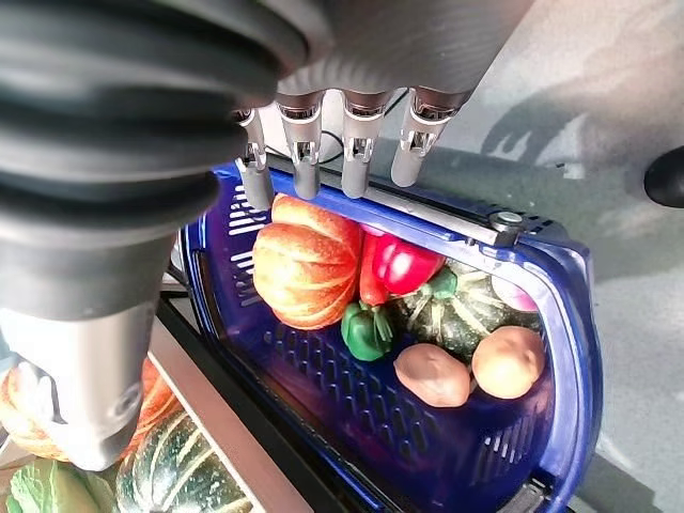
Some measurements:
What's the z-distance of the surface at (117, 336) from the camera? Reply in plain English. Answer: Measured from the camera, the surface at (117, 336) is 0.056 meters away.
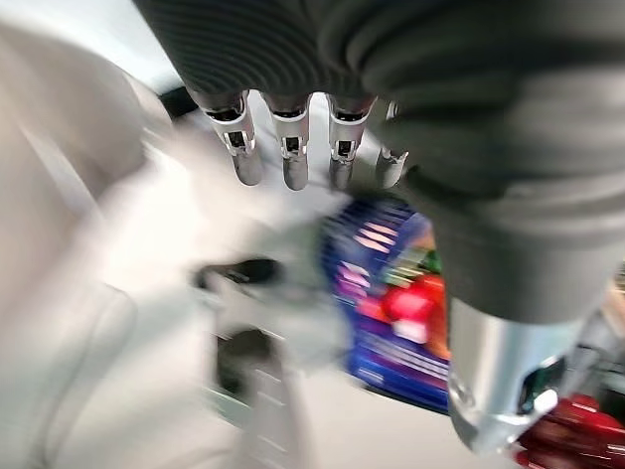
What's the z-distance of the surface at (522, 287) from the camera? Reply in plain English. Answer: Measured from the camera, the surface at (522, 287) is 0.057 meters away.
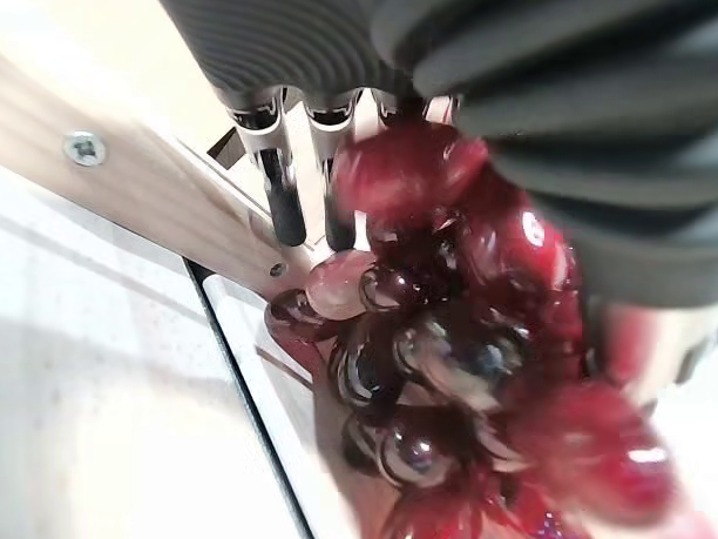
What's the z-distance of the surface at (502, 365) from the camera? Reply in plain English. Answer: Measured from the camera, the surface at (502, 365) is 0.079 meters away.
